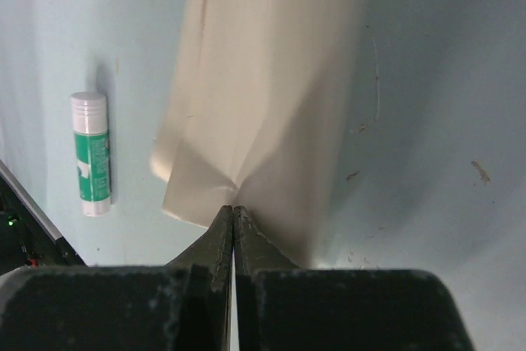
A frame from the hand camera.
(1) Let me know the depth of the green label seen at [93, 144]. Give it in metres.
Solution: 0.194 metres or so.
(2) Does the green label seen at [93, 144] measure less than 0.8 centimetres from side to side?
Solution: No.
